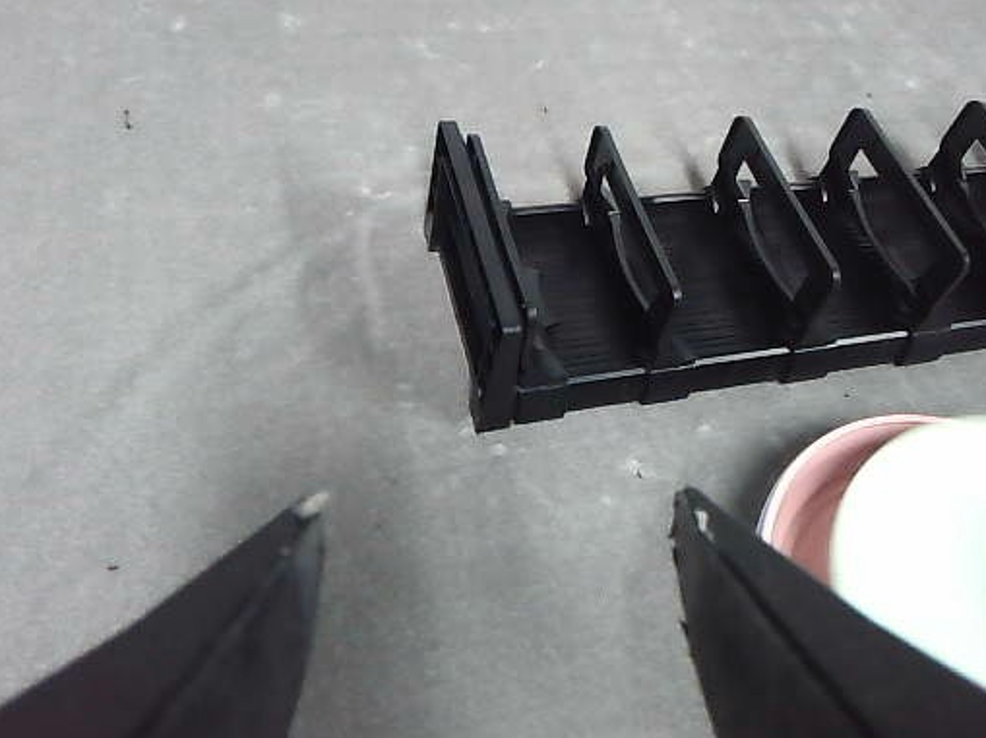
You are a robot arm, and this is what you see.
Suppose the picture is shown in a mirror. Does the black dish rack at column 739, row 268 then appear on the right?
no
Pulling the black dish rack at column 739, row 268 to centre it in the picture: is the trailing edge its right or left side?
right
